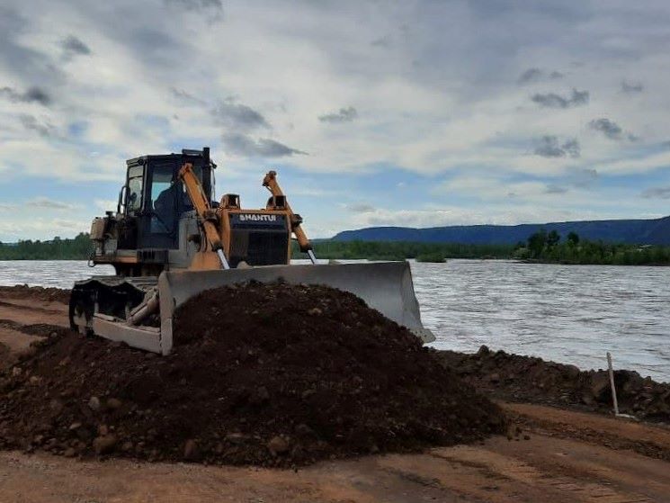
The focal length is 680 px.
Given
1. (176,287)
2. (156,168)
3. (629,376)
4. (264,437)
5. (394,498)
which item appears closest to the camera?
(394,498)

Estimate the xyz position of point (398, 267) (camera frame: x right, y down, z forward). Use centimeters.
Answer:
(89, 22, 946)

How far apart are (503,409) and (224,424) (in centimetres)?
372

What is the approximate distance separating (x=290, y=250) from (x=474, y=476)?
17.6ft

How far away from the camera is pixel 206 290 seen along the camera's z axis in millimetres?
7927

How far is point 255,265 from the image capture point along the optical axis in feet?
32.1

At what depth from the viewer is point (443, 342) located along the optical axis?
15.8m

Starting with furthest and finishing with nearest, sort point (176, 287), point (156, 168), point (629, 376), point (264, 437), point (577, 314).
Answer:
point (577, 314) → point (156, 168) → point (629, 376) → point (176, 287) → point (264, 437)

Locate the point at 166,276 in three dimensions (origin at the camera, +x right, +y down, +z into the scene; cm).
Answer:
(-189, 28, 767)

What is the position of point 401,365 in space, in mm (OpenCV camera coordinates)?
(702, 1205, 7195)

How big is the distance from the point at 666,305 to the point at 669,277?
94.1 feet

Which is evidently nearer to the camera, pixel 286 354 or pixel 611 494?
pixel 611 494

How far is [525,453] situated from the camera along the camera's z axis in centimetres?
628

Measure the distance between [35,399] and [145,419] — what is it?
2040 mm

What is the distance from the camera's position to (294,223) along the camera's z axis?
33.6 ft

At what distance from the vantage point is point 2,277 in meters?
47.4

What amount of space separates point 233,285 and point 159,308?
2.91 feet

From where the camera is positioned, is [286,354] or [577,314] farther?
[577,314]

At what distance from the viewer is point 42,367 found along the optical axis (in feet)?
30.1

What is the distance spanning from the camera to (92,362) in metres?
8.17

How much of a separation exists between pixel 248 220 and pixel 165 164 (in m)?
2.49

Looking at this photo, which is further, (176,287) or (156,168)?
(156,168)

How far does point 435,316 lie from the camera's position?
21.9m
